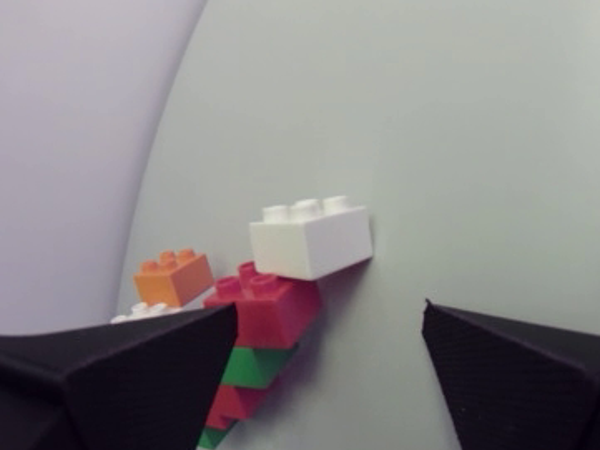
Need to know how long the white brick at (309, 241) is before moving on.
Probably 4.3 centimeters.
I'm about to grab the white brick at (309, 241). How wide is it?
Looks like 2.7 centimeters.
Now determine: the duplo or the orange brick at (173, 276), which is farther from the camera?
The orange brick sits farther back.
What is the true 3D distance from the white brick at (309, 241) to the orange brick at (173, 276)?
Roughly 9.5 centimeters.
